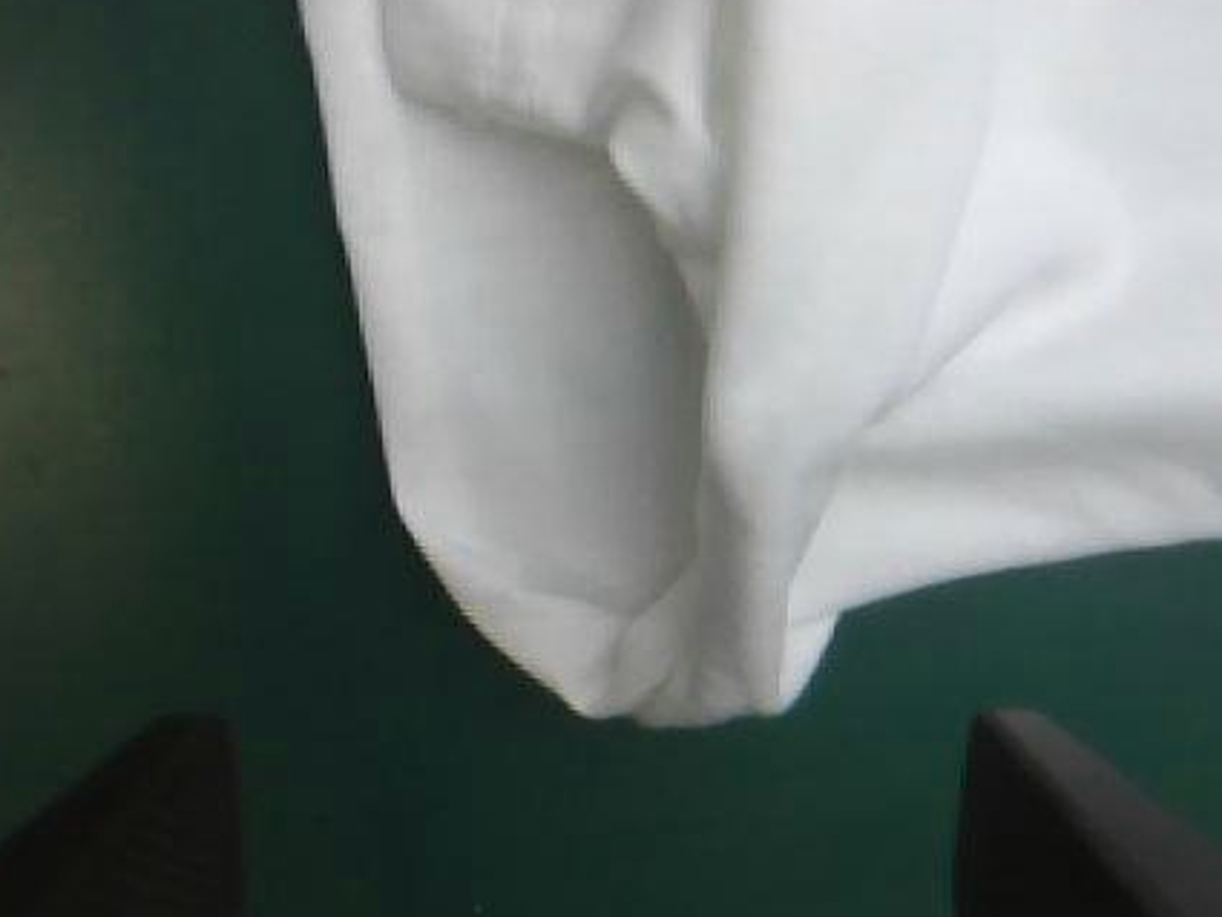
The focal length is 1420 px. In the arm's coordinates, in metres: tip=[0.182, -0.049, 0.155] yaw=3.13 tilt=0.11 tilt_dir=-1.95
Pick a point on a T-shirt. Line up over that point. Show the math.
T-shirt: pixel (861, 211)
Spot straight below the gripper: (583, 517)
Offset right in the picture: about 0.031 m
Offset up in the picture: about 0.043 m
Picture right, in the arm's axes = (cos(yaw), sin(yaw)) = (cos(3.13), sin(3.13)) = (-1.000, 0.012)
Picture up, in the arm's axes = (-sin(yaw), cos(yaw)) = (-0.012, -1.000)
Move = offset right * picture right + offset up * picture up = 0.031 * (-1.000, 0.012) + 0.043 * (-0.012, -1.000) = (-0.032, -0.043) m
Goal = tip + move = (0.182, -0.049) + (-0.032, -0.043) = (0.150, -0.092) m
Distance to move = sqrt((-0.032)^2 + (-0.043)^2) = 0.054 m
Lined up before the move (within 0.02 m)? 0.054 >= 0.02, so no
